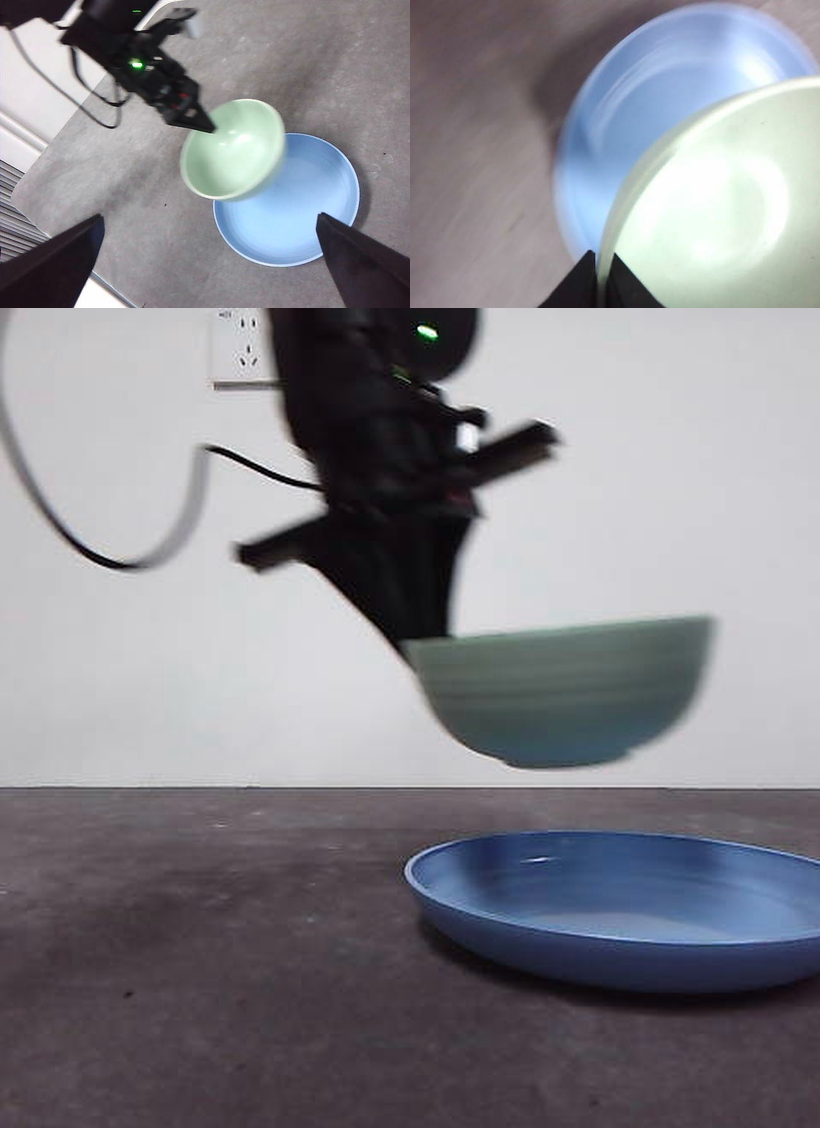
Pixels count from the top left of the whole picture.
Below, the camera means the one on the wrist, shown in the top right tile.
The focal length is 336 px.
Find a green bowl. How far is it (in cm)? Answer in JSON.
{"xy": [723, 238], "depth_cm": 15.7}
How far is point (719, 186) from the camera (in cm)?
14.9
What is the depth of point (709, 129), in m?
0.130
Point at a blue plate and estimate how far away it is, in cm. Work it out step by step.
Pixel: (603, 148)
Opposite edges: (554, 191), (770, 17)
Apparent size = sqrt((770 - 554)^2 + (191 - 17)^2) = 277 px
Real size: about 20.2 cm
Depth = focal length * real size / apparent size = 336 * 20.2 / 277 = 24.5 cm
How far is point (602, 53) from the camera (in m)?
0.226
